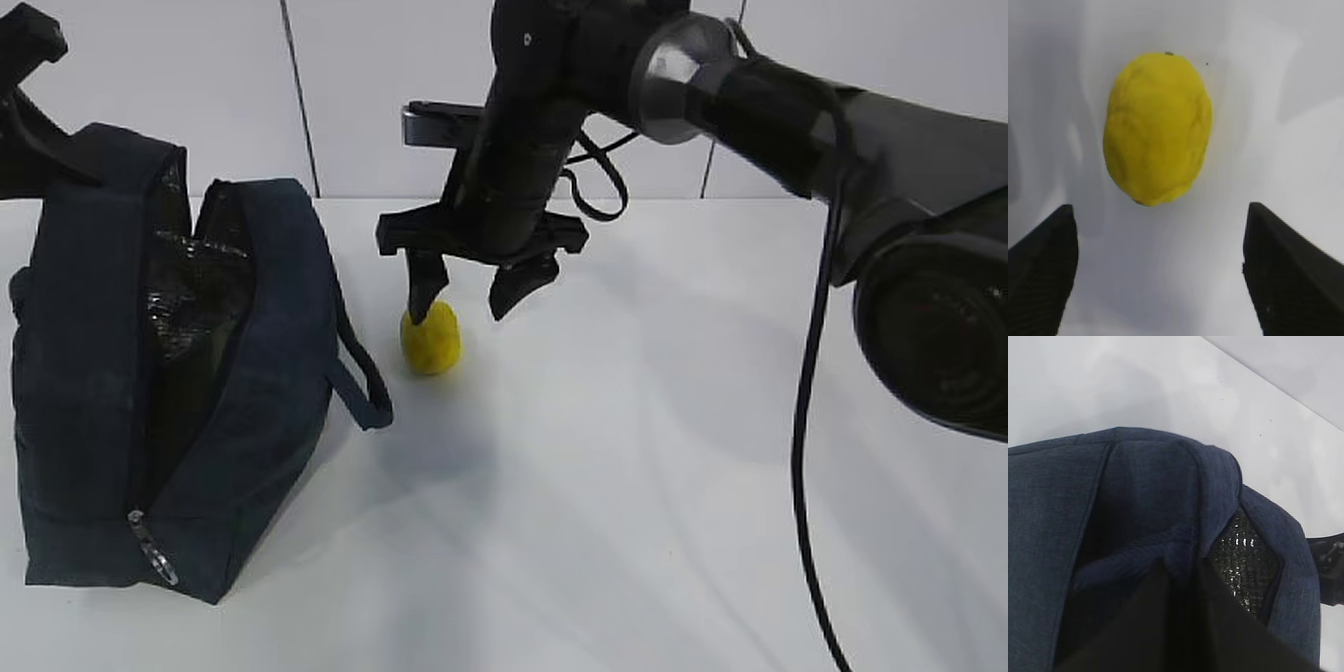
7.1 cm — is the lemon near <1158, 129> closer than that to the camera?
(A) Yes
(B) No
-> (B)
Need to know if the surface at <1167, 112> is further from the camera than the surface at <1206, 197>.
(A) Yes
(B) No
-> (B)
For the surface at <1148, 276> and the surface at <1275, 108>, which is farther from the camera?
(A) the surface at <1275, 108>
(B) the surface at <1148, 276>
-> (B)
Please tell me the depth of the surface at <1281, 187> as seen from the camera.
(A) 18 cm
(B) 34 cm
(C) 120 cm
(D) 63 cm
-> (A)
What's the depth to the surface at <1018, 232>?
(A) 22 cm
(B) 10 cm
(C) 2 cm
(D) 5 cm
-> (A)
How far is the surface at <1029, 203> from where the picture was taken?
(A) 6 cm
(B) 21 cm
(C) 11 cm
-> (B)
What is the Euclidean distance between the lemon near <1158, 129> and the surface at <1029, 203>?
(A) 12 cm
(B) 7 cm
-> (A)
